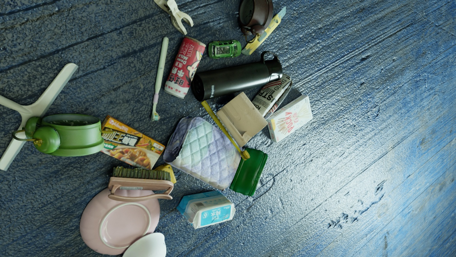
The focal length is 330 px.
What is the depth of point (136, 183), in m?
0.71
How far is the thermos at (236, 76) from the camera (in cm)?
82.2
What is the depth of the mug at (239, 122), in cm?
82.1
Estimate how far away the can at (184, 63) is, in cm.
74.6
